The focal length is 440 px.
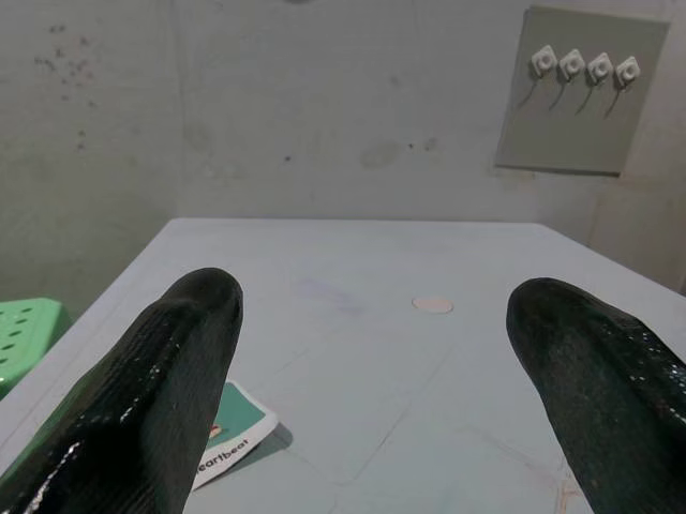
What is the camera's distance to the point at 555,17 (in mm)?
791

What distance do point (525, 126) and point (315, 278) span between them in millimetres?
570

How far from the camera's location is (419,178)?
0.878 meters

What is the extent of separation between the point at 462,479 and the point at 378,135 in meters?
0.693

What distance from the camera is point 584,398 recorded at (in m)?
0.074

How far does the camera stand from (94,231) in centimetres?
83.9

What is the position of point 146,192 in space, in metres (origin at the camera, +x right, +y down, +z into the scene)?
(-0.376, -0.125, 0.829)

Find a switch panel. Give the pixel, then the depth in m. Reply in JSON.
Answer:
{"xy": [580, 92], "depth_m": 0.844}

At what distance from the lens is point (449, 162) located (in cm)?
87.3

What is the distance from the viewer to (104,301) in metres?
0.486

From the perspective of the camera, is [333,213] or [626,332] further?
[333,213]

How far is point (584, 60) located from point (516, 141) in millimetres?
190

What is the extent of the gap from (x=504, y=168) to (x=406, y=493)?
760 millimetres

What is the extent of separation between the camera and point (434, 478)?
0.895 feet

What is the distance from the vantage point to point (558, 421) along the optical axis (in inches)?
3.29

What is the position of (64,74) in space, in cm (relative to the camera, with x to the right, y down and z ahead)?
(-46.9, -31.0, 73.0)

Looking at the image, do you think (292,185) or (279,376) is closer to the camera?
(279,376)

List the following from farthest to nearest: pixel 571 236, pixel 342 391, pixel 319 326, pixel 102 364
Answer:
1. pixel 571 236
2. pixel 319 326
3. pixel 342 391
4. pixel 102 364
